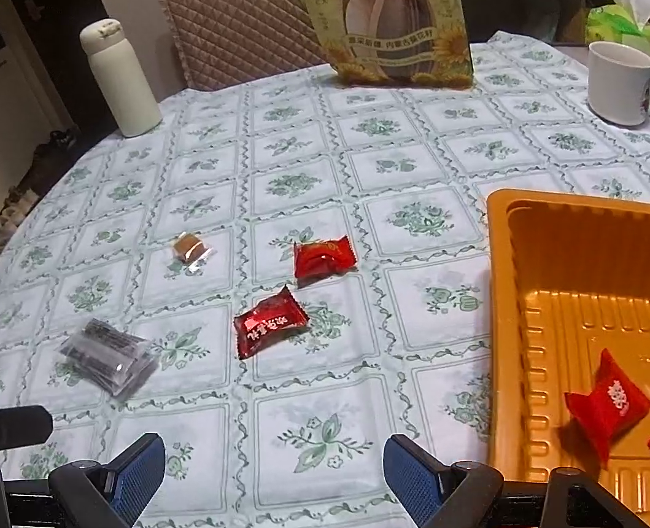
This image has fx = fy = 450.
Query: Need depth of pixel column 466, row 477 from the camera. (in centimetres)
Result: 8.8 cm
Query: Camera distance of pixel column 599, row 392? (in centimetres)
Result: 20.7 cm
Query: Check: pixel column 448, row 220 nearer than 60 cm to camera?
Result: Yes
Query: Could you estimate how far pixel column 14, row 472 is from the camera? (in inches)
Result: 10.2 in
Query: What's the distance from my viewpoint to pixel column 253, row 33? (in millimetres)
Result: 1145 mm
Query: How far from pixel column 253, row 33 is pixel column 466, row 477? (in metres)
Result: 1.277 m
